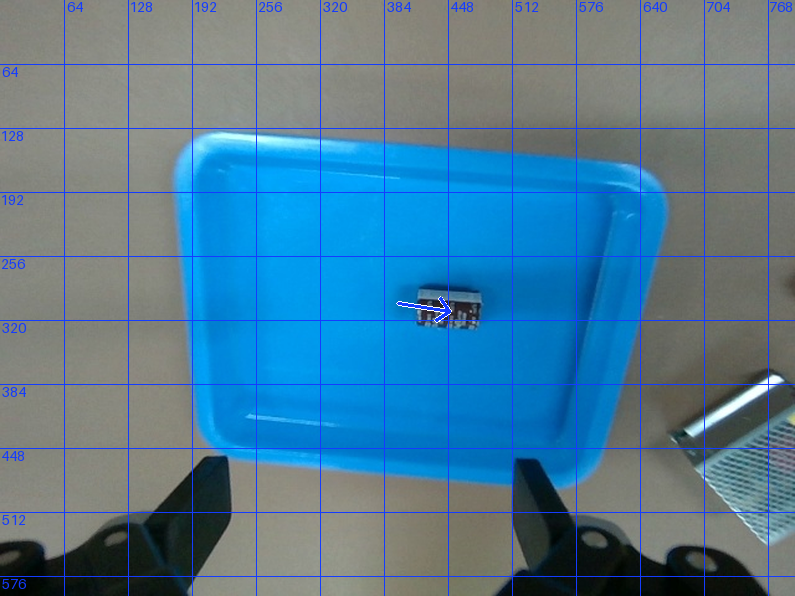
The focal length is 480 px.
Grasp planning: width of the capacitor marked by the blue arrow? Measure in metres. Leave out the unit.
0.028
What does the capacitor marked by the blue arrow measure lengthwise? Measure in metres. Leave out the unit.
0.047
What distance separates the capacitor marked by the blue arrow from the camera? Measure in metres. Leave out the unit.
0.348
